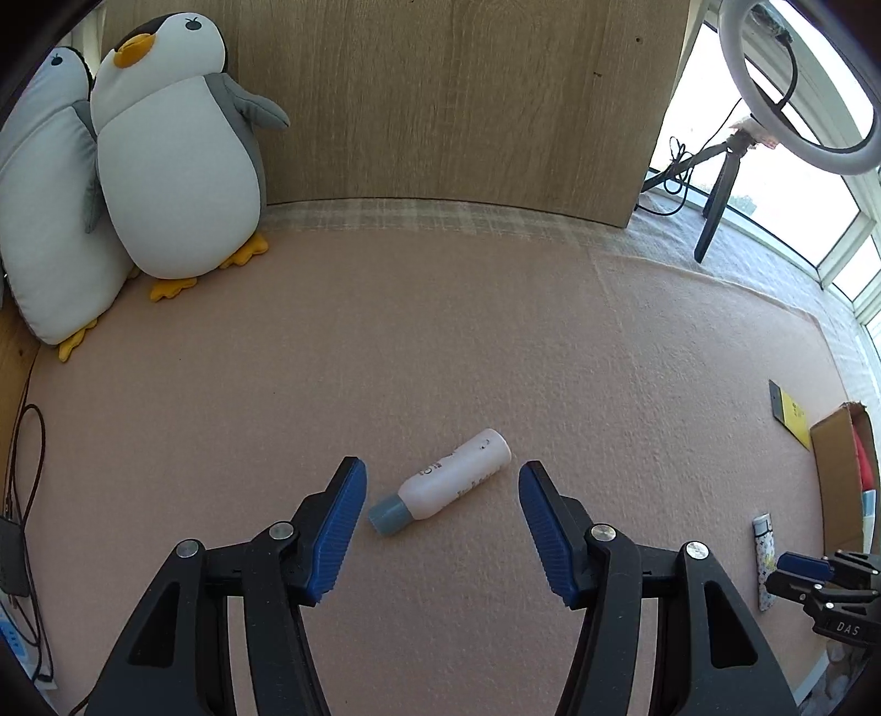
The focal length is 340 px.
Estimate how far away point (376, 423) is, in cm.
17.6
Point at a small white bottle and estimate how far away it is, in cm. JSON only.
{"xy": [444, 491], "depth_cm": 15.1}
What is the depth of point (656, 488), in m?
0.172
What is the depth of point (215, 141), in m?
0.139
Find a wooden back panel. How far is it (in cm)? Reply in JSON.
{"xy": [441, 99], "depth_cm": 21.0}
